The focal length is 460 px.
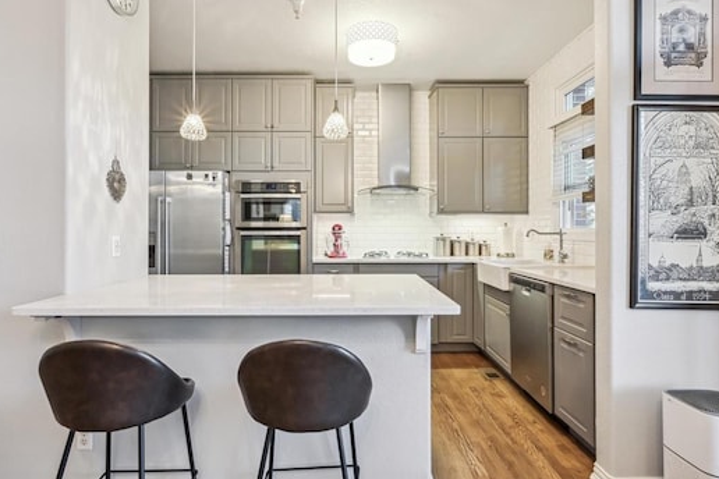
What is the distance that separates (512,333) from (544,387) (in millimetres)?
591

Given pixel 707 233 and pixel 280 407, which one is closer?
pixel 280 407

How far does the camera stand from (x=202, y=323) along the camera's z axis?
79.0 inches

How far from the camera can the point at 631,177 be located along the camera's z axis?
2.07m

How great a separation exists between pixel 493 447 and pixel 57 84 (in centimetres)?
283

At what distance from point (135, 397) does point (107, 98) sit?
1576mm

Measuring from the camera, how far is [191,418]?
2019 millimetres

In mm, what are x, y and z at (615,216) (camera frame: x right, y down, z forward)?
(1153, -105, 2090)

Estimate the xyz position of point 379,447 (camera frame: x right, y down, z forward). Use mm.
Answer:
(87, 915, 2036)

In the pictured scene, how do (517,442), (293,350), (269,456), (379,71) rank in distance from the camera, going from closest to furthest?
1. (293,350)
2. (269,456)
3. (517,442)
4. (379,71)

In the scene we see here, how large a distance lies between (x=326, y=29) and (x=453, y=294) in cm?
258

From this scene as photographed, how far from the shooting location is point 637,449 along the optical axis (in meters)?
2.11

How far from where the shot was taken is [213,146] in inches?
172

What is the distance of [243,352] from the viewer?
6.62ft

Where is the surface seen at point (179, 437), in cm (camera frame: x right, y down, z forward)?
(-80, 88, 202)

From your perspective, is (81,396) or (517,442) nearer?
(81,396)

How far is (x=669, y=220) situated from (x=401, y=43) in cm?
247

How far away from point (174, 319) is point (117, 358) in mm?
481

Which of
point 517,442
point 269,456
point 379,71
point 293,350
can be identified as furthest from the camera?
point 379,71

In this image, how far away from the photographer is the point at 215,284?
2.34 metres

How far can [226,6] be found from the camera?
10.0 feet

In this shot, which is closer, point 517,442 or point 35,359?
point 35,359

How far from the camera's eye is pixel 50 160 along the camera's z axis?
79.1 inches
